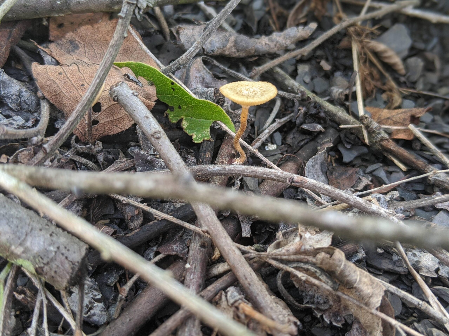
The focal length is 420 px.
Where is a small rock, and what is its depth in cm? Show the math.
Pixel: (397, 39)
Edge pixels: (387, 30), (408, 52)
Apparent size = sqrt((408 - 387)^2 + (52 - 30)^2) = 30 px
Physical size: about 1.6 cm
Distance = focal length * physical size / apparent size = 420 * 1.6 / 30 = 22.4 cm
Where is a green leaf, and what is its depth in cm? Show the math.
Pixel: (181, 103)
Edge pixels: (117, 62), (234, 131)
Apparent size = sqrt((234 - 117)^2 + (131 - 62)^2) = 136 px
Physical size: about 5.0 cm
Distance = focal length * physical size / apparent size = 420 * 5.0 / 136 = 15.4 cm
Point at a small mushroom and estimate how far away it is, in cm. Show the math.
Pixel: (247, 100)
Edge pixels: (235, 163), (252, 81)
Apparent size = sqrt((252 - 235)^2 + (163 - 81)^2) = 84 px
Physical size: about 2.9 cm
Distance = focal length * physical size / apparent size = 420 * 2.9 / 84 = 14.5 cm
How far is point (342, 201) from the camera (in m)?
0.14
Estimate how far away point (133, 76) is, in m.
0.16
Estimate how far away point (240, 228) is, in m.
0.14
